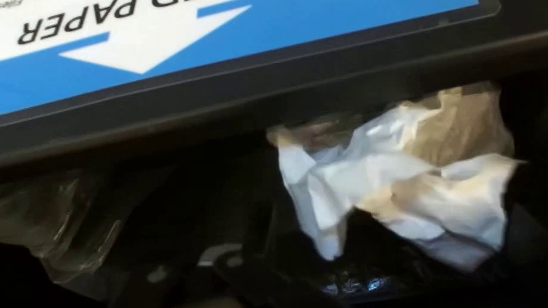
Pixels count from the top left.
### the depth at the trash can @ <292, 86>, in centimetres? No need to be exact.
17 centimetres.

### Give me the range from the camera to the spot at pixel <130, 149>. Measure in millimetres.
194 millimetres.

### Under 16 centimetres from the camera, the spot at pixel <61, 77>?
No.

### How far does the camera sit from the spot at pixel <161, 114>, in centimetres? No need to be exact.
18 centimetres.

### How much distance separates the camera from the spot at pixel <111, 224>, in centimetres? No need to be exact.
38 centimetres.

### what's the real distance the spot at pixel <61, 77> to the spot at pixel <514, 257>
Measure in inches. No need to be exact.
8 inches.

